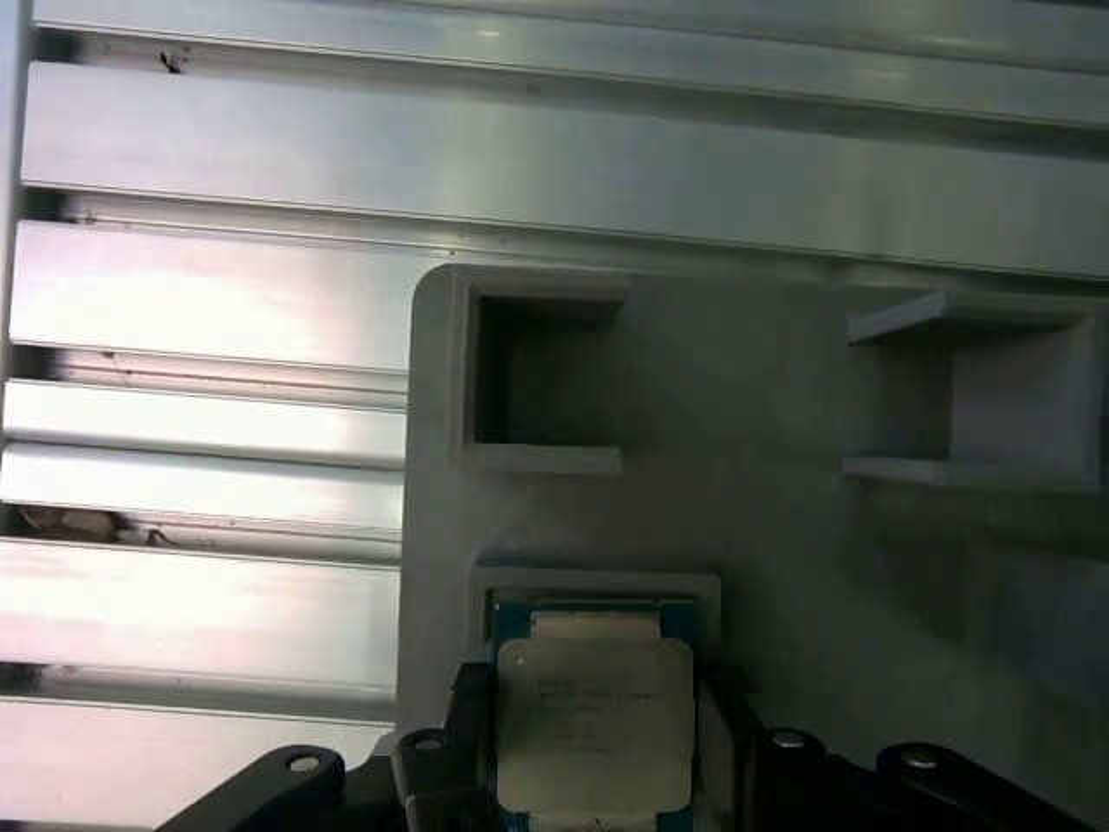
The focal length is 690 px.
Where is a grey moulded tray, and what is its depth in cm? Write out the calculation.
Location: (1018, 359)
Opposite edges: (970, 485), (979, 295)
Apparent size = sqrt((979 - 970)**2 + (485 - 295)**2) = 190 px
Physical size ~ 3.7 cm
Distance = focal length * physical size / apparent size = 690 * 3.7 / 190 = 13.4 cm
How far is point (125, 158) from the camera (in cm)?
17.0
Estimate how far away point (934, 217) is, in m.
0.176
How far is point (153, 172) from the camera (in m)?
0.170
